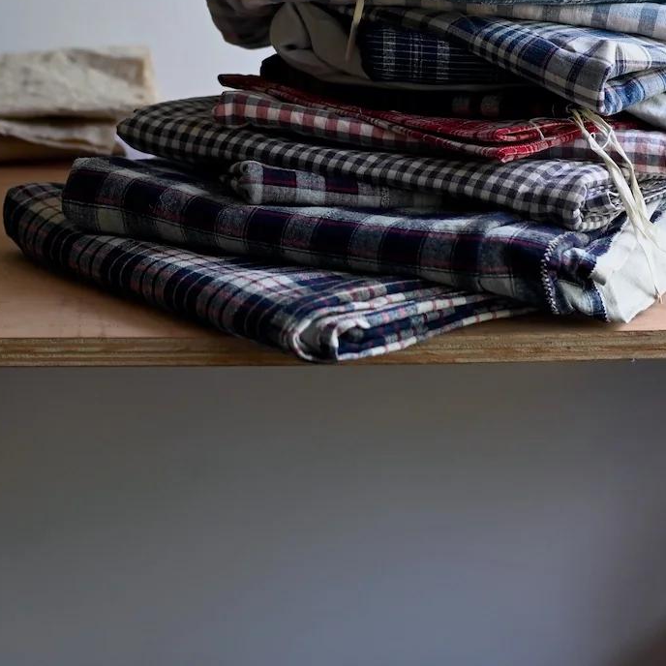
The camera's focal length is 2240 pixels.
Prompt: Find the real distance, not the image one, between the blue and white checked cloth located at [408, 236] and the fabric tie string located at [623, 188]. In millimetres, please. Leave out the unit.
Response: 155

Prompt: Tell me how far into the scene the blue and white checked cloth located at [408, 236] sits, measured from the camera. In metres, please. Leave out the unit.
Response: 1.523

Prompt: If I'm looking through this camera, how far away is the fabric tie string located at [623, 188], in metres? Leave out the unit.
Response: 1.547

